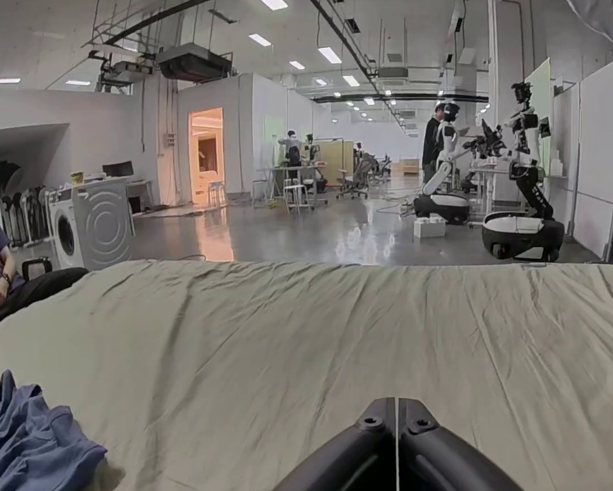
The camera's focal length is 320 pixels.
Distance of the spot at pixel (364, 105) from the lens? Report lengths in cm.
Close to 690.5cm.

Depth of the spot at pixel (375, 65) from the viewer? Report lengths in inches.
The depth is 286.9in.

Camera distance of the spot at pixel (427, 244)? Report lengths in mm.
It's about 2976mm away.

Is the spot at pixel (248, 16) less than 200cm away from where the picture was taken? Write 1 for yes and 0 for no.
0

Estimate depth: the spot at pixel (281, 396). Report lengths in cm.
42.5cm, roughly.

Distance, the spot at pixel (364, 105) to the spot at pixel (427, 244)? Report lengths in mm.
~5097mm

